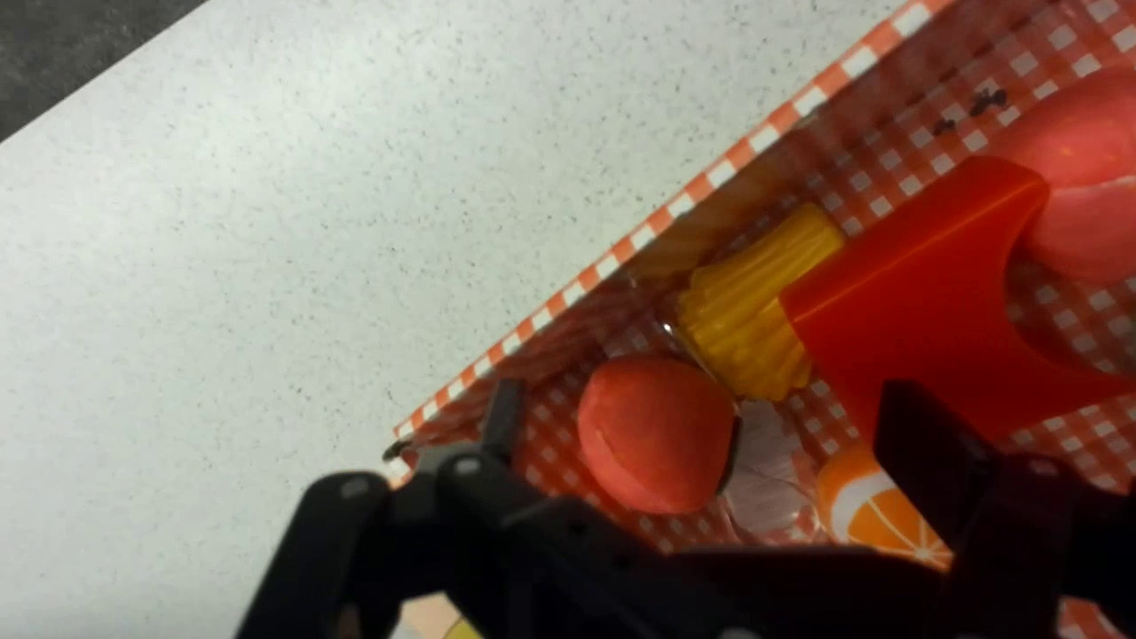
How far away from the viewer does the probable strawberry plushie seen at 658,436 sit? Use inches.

7.5 inches.

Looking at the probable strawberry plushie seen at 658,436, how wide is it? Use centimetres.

4.8 centimetres.

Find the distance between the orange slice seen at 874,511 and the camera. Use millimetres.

203 millimetres.

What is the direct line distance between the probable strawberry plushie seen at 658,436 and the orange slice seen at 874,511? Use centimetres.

7.5 centimetres.

